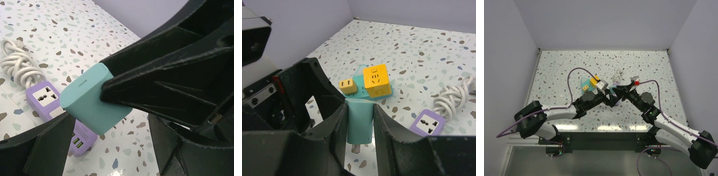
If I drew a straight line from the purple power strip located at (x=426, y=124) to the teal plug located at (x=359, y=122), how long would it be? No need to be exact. 221 millimetres
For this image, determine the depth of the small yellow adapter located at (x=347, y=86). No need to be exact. 377 millimetres
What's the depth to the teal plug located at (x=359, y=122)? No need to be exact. 128 millimetres
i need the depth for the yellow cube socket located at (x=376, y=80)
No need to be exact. 341 millimetres
